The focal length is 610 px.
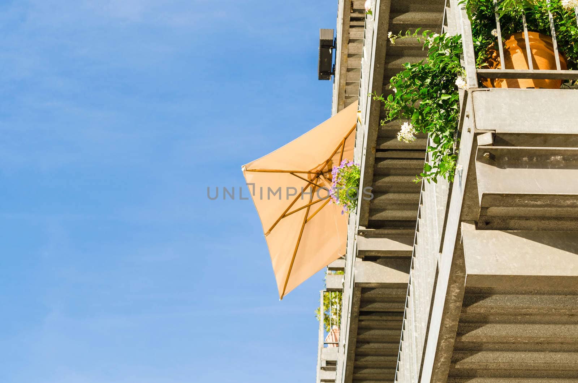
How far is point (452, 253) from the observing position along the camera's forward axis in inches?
178

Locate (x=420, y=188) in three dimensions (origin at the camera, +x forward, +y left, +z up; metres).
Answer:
(8.46, -1.81, 0.04)

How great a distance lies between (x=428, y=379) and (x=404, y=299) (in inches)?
168

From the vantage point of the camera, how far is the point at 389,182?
8.46 meters

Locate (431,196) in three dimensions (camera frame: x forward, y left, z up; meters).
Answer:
(5.64, -1.31, -0.04)

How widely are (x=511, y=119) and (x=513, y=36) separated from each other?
3.10 feet

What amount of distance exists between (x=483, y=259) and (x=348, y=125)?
19.9 ft

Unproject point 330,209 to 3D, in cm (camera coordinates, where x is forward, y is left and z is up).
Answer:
(1153, -77, -33)

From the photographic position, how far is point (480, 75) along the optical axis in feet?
13.3

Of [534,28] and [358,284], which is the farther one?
[358,284]

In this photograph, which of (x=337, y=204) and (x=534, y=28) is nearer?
(x=534, y=28)

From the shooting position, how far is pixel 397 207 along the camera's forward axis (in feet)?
29.2

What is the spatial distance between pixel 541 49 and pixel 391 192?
14.6 feet

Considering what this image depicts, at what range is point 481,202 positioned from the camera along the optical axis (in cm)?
385

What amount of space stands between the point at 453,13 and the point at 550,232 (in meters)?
1.77

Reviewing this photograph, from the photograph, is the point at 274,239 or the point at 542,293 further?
the point at 274,239

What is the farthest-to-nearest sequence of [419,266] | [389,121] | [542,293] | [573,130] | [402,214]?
[402,214], [389,121], [419,266], [542,293], [573,130]

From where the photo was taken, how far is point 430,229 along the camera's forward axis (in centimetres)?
569

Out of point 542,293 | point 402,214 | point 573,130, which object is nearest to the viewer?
point 573,130

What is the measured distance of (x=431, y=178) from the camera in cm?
477

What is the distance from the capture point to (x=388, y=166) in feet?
26.8

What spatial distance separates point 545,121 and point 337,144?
662 cm

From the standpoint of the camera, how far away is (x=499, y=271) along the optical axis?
4117 millimetres
